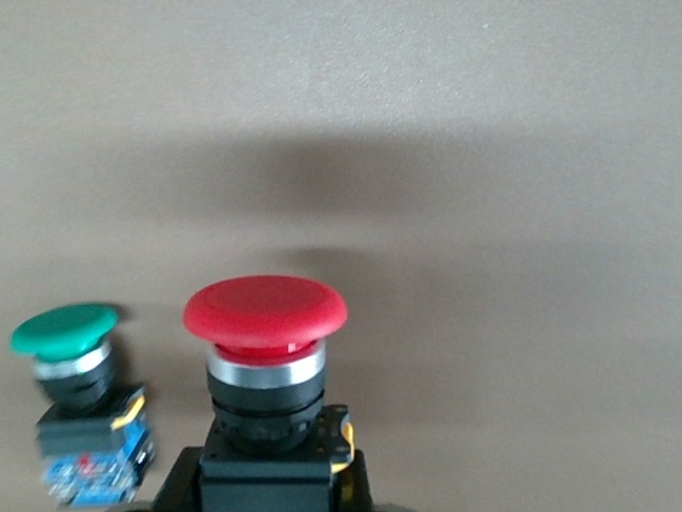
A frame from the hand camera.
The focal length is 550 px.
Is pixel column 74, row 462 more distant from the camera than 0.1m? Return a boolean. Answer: true
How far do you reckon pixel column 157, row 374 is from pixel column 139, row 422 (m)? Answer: 0.021m
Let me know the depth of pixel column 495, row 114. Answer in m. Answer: 0.206m
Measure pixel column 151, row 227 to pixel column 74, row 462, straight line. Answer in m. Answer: 0.098m
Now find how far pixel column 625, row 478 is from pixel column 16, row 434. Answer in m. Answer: 0.271m
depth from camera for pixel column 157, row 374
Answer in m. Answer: 0.231m
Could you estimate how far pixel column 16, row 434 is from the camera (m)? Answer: 0.239m
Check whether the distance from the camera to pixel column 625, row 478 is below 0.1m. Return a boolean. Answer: false
